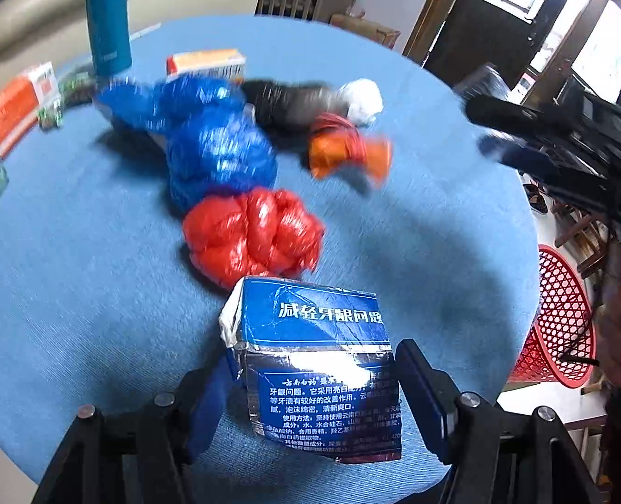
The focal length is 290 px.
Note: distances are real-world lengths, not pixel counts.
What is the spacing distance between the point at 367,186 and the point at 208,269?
153 millimetres

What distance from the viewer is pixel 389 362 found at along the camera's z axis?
0.108m

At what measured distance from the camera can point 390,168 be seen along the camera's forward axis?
258mm

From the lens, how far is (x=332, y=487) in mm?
116

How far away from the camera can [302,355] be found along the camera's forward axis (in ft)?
0.337

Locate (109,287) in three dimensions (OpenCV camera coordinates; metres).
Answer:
(-0.129, 0.020, 0.148)

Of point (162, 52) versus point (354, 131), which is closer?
point (354, 131)

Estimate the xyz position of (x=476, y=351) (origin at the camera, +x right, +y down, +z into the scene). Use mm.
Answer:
(124, 73, 176)

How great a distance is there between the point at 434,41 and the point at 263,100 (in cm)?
244.4

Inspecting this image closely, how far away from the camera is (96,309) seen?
0.139 meters

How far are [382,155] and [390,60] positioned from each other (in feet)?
1.366

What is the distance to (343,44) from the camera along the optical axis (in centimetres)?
45.9

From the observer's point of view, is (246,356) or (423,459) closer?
(246,356)

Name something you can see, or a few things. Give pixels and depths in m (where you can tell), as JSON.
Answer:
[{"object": "knotted red plastic bag", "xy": [252, 235], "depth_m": 0.148}, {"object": "black plastic bag", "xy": [286, 100], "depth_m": 0.208}, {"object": "small white plastic bag", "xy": [363, 98], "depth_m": 0.263}, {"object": "bigger knotted blue plastic bag", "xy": [213, 147], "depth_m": 0.146}, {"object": "round table", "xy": [60, 276]}, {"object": "tall teal bottle", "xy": [107, 9]}]

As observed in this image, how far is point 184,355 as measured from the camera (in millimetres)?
140

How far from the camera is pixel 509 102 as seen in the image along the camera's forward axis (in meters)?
0.094

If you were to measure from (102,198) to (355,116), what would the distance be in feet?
0.811
